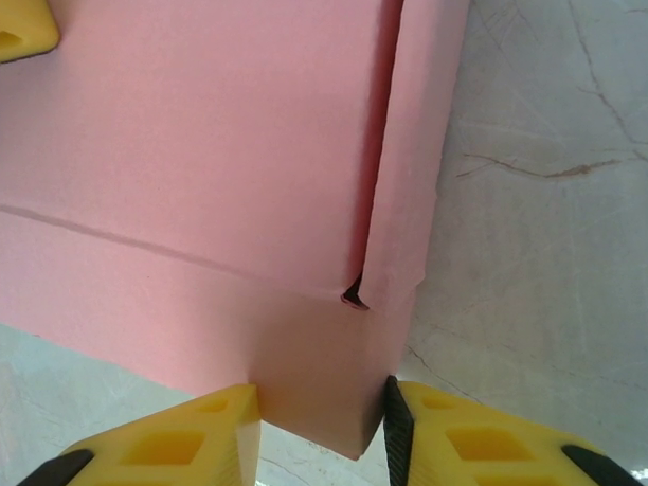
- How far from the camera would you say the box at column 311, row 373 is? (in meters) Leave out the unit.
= 0.084
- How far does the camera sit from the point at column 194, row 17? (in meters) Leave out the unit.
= 0.078
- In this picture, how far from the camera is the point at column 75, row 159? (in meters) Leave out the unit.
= 0.097
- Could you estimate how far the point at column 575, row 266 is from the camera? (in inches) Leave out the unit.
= 3.6
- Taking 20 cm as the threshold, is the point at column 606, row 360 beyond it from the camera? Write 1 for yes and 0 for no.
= 0
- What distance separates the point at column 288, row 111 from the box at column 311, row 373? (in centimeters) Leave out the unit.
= 5.1
